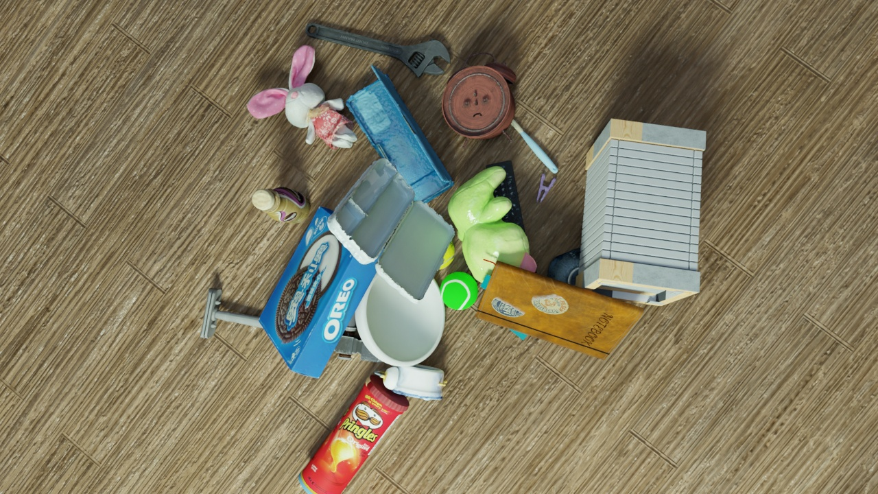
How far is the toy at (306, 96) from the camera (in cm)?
110.1
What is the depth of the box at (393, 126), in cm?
106.9
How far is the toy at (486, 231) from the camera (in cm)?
103.7
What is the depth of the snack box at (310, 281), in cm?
104.5
